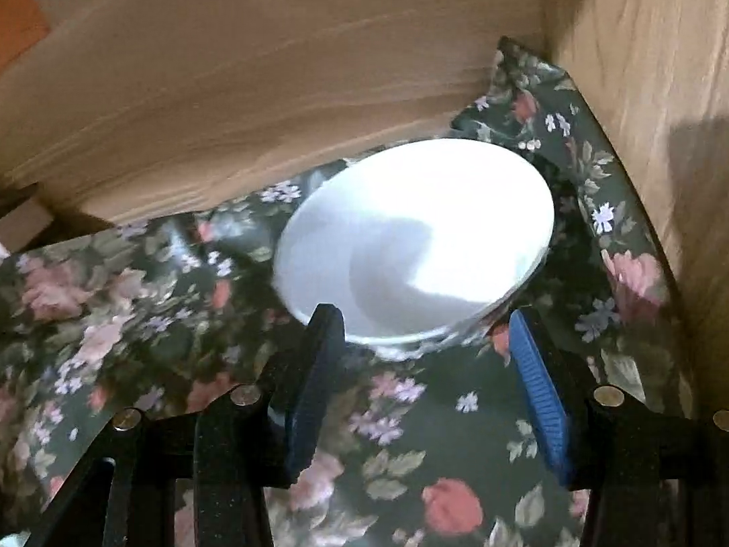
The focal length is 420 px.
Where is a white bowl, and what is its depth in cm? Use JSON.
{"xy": [415, 235], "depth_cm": 25.9}
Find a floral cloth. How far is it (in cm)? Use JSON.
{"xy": [409, 509], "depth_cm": 15.1}
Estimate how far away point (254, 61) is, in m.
0.23
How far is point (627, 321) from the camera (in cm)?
15.0
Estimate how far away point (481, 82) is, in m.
0.26
